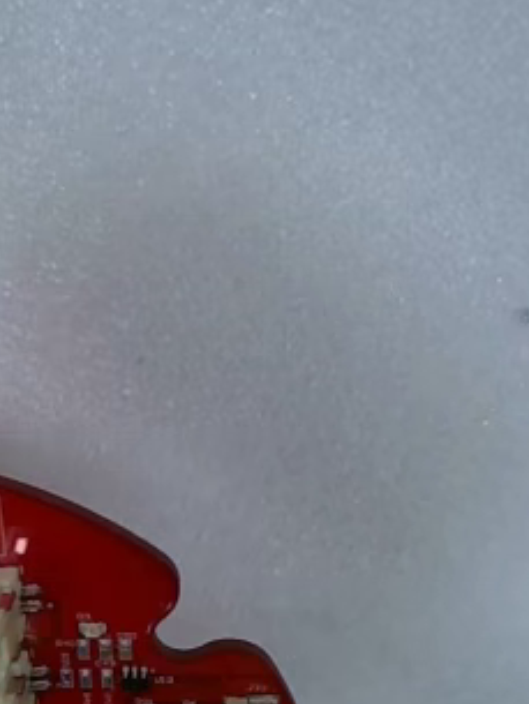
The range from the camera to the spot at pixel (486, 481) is 5.8 inches.
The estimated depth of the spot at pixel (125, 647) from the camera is 3.9 inches.
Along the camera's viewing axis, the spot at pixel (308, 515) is 5.7 inches out.
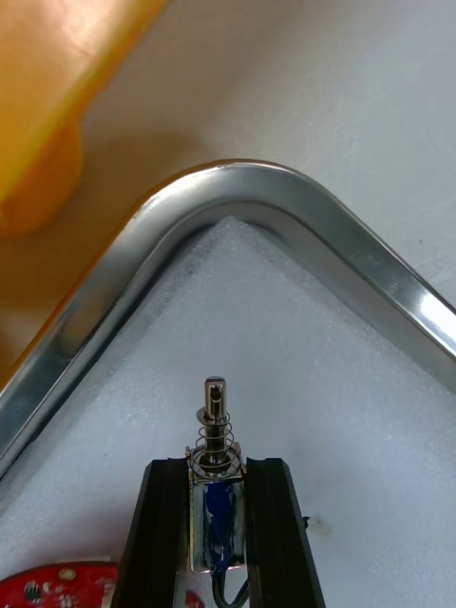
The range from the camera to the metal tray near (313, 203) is 4.0 inches.
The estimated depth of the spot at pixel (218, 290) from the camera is 5.1 inches.
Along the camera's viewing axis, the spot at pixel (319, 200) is 4.0 inches out.
